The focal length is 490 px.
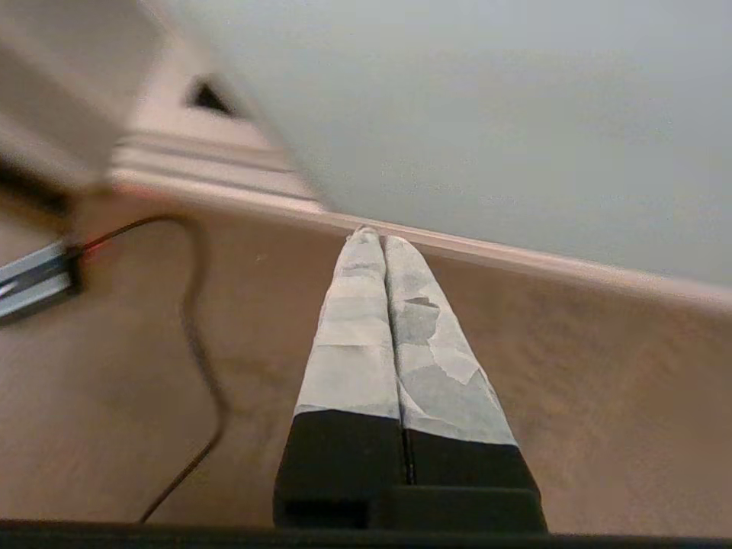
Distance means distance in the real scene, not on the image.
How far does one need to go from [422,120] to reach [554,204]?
7.72 inches

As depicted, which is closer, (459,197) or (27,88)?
(459,197)

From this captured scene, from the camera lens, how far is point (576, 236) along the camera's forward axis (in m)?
0.632

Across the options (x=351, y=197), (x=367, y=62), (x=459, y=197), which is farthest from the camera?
(x=351, y=197)

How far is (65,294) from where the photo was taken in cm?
94.5

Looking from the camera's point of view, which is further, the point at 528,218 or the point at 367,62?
the point at 528,218

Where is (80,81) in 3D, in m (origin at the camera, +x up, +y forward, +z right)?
(0.332, 0.800, -0.489)

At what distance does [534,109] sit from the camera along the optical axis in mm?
394

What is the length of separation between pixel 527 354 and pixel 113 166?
2.742ft

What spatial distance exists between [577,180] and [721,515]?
56.3 cm

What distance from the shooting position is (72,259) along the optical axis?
96.4cm

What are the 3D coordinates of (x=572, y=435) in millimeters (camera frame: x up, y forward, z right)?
(-246, 759, 312)

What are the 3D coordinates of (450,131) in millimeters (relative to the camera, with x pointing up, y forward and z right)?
(134, 465, 78)

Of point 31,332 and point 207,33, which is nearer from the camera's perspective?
point 207,33

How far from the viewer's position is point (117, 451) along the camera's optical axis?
2.882ft

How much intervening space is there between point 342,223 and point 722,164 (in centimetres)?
54.0

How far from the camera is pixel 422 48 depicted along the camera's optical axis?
0.360 metres

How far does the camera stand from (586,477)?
29.25 inches

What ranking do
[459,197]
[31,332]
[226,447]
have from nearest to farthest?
[459,197] < [226,447] < [31,332]

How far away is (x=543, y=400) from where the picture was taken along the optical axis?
2.547 feet

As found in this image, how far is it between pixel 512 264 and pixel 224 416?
1.833 ft

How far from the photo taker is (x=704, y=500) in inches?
28.09

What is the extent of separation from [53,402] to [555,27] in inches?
41.21
